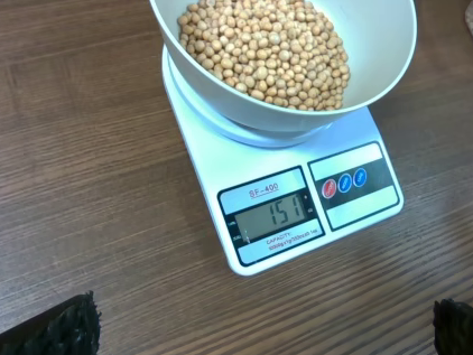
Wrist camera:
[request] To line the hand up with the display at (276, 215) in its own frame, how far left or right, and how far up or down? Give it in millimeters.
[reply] 1 mm to the right, 60 mm down
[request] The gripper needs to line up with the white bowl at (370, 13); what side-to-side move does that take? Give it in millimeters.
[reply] 70 mm to the right
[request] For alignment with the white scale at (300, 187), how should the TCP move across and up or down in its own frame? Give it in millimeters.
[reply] 19 mm to the right, 46 mm down
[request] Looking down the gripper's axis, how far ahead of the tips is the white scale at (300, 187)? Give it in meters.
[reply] 0.173 m
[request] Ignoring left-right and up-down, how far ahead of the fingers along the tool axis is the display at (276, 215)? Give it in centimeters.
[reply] 15.6 cm
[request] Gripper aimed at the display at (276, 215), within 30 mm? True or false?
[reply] false
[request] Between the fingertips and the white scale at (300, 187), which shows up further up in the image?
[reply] the white scale at (300, 187)
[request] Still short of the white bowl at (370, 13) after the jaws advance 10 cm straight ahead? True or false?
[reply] true
